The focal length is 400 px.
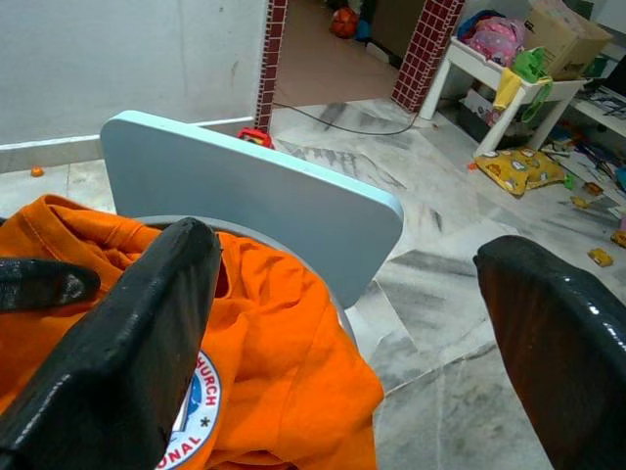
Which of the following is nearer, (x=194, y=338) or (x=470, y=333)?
(x=194, y=338)

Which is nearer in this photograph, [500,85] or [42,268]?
[42,268]

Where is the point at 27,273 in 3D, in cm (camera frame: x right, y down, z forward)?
(-15.7, 2.2, 21.6)

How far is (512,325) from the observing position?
0.285 feet

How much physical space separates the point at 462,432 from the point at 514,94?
1330mm

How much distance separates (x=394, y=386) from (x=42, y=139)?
4.091 feet

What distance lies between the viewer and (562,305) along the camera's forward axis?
70mm

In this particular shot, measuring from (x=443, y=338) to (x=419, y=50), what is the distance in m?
1.392

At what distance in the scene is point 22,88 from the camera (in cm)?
108.0

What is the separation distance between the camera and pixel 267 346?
0.278m

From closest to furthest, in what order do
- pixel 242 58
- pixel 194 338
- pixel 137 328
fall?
pixel 137 328 < pixel 194 338 < pixel 242 58

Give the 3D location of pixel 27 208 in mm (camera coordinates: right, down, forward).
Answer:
(-183, -16, 251)

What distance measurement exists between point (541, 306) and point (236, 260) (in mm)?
290

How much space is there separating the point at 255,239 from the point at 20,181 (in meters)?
1.153

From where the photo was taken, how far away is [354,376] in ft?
0.951

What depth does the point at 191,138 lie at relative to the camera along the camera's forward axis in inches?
17.11

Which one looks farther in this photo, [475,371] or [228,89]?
[228,89]

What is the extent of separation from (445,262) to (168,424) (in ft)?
4.338

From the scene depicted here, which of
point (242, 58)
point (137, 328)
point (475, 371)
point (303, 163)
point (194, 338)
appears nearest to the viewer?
point (137, 328)

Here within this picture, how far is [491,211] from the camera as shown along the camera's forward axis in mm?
1557

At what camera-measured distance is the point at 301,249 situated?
0.494 metres

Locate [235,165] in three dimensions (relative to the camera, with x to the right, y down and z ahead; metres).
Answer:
(-0.087, -0.075, 0.443)

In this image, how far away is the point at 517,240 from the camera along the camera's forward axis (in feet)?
0.308
